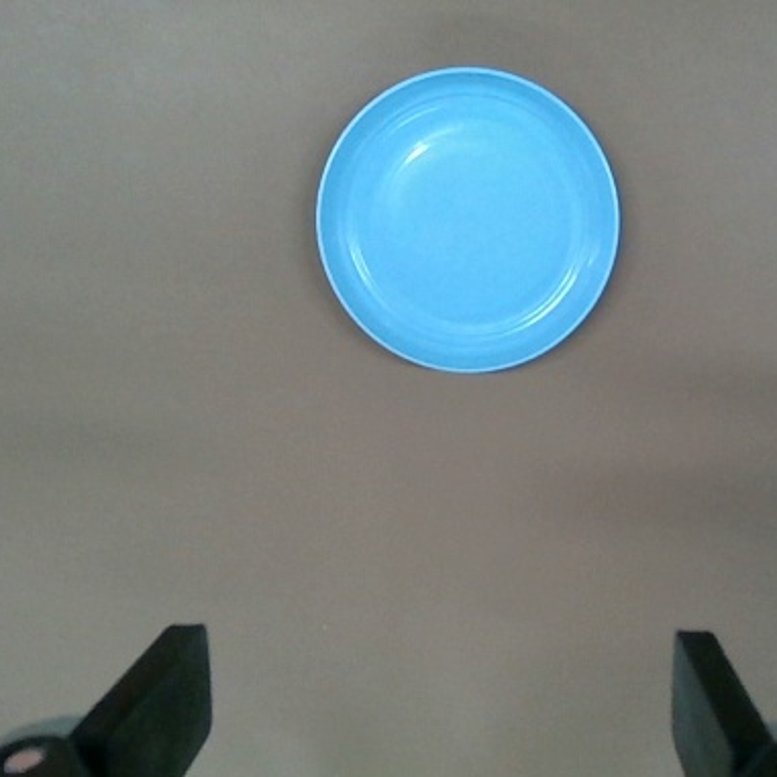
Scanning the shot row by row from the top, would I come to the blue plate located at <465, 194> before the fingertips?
Yes.
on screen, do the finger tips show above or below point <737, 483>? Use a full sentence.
The finger tips appear below point <737, 483> in the photo.
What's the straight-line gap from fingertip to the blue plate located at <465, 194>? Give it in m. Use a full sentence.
The gap from the gripper tips to the blue plate located at <465, 194> is around 0.406 meters.
